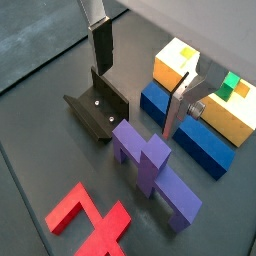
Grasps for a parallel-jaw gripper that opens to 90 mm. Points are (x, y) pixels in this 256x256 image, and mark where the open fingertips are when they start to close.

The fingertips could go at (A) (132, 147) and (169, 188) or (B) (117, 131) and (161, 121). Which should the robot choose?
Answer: A

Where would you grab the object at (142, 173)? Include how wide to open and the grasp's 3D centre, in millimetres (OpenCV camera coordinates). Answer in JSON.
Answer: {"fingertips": [[133, 181], [170, 146]], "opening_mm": 74, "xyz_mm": [43, 40, 237]}

